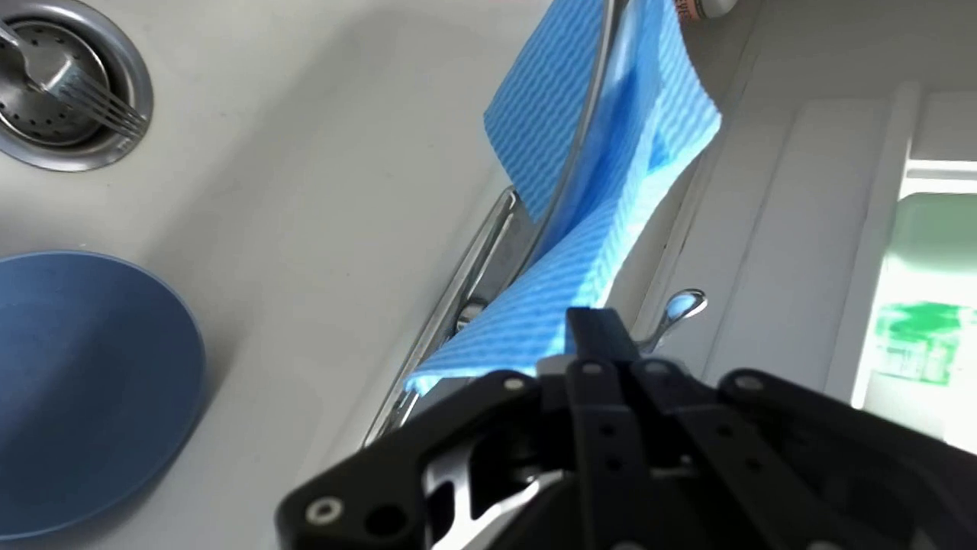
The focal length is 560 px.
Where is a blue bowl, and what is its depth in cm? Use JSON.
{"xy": [92, 382], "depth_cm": 39.0}
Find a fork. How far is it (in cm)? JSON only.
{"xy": [88, 95], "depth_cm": 38.7}
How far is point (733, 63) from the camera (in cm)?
61.5
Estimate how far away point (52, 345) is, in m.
0.378
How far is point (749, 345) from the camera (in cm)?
44.2
